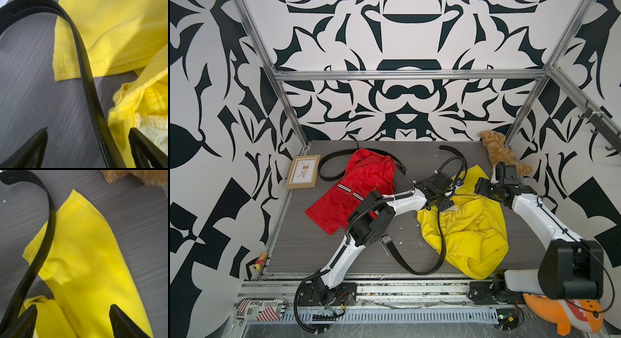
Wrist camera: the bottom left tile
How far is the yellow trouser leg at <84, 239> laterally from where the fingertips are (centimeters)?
I'd say 1.7 cm right.

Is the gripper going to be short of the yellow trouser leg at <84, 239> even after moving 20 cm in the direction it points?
No.

